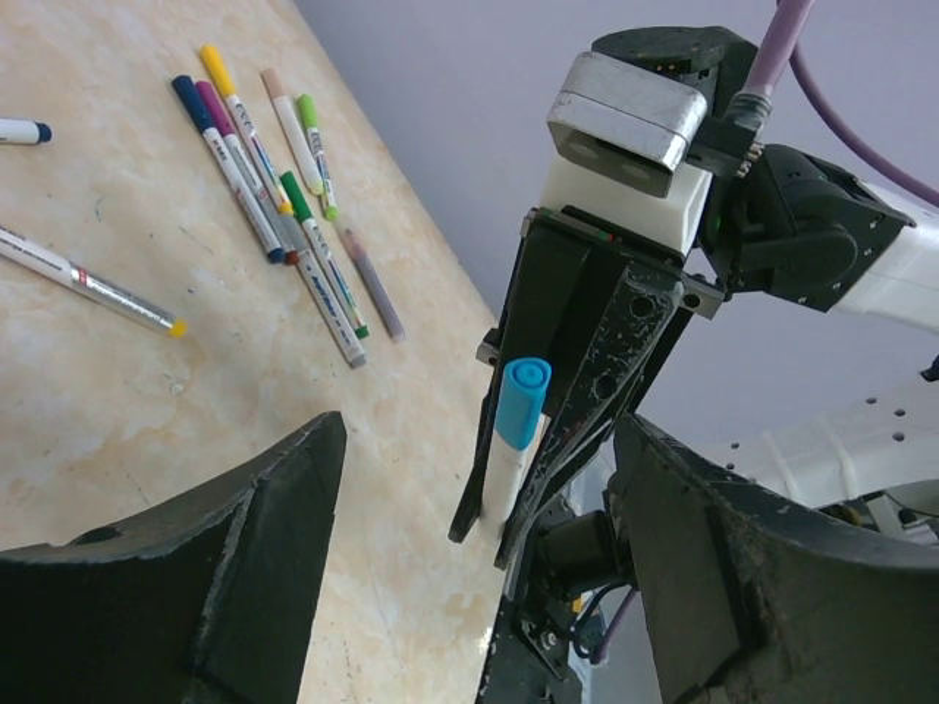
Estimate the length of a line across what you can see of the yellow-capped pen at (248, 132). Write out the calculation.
True size: about 14.3 cm
Edges: (205, 45), (289, 213)
Apparent size = sqrt((289 - 205)^2 + (213 - 45)^2) = 188 px
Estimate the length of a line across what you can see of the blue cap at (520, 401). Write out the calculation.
True size: about 1.2 cm
Edges: (498, 396), (541, 407)
Apparent size = sqrt((541 - 498)^2 + (407 - 396)^2) = 44 px
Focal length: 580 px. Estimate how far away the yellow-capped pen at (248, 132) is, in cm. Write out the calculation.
Distance from the camera = focal length * true size / apparent size = 580 * 14.3 / 188 = 44.1 cm
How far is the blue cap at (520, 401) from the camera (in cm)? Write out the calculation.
Distance from the camera = focal length * true size / apparent size = 580 * 1.2 / 44 = 15.8 cm
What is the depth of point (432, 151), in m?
0.706
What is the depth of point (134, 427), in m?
0.253
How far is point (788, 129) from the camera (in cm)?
61.0
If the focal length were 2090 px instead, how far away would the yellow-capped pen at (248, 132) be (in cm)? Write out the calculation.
Distance from the camera = focal length * true size / apparent size = 2090 * 14.3 / 188 = 159.0 cm
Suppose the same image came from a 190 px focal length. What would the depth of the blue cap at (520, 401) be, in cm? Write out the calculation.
Distance from the camera = focal length * true size / apparent size = 190 * 1.2 / 44 = 5.2 cm
